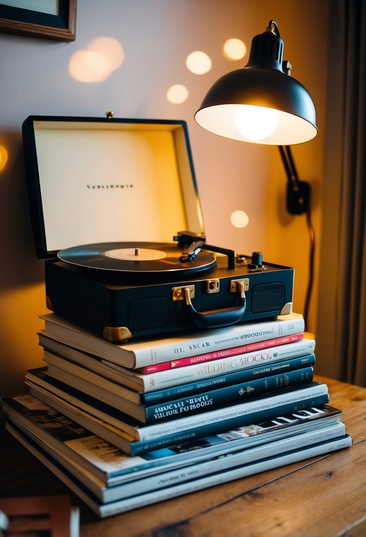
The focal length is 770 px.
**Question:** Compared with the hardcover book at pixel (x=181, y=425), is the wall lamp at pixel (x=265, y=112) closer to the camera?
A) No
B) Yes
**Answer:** A

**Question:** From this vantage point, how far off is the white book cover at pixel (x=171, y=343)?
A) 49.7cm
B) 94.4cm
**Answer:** B

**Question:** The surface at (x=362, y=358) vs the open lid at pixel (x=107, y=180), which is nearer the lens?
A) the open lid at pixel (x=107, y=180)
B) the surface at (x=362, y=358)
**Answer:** A

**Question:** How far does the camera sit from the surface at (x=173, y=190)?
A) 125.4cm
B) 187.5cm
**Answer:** A

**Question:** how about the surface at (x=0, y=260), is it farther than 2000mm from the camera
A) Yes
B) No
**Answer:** B

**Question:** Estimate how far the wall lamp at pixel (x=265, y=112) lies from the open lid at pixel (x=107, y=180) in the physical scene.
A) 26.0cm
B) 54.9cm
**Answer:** A

